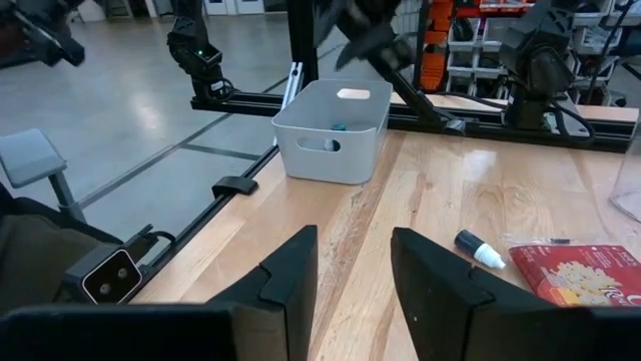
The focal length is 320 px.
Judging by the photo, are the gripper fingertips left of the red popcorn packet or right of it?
left
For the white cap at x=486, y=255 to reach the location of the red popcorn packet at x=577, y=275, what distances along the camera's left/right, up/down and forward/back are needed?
6.5 cm right, then 1.1 cm down, then 2.8 cm back
